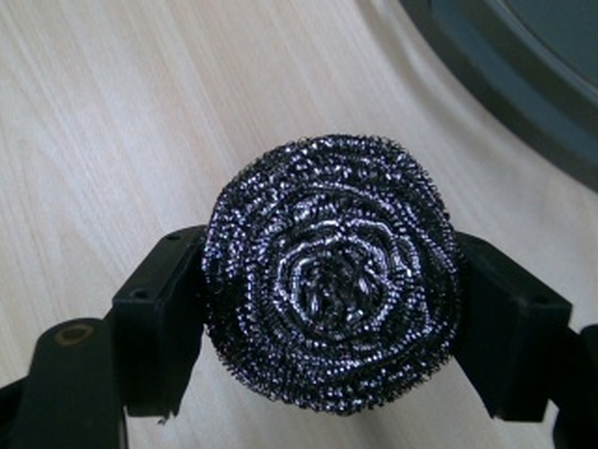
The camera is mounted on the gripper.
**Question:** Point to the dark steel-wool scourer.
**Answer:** column 329, row 272

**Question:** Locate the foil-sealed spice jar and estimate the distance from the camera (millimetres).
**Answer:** No foil-sealed spice jar in this image.

